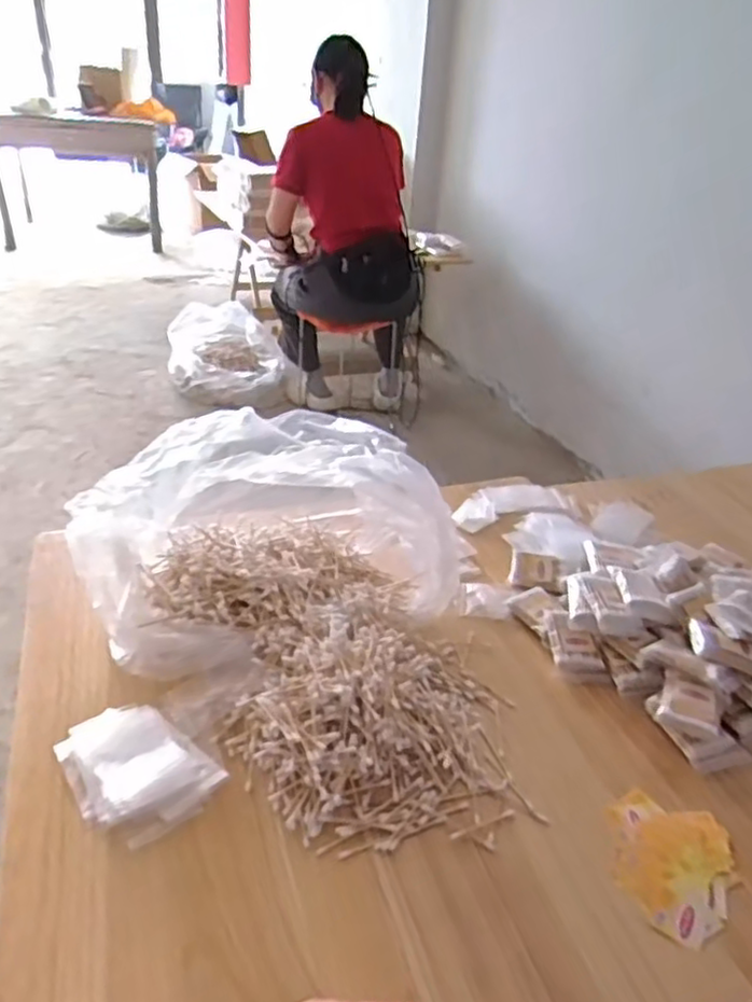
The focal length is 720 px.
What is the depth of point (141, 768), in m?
0.663
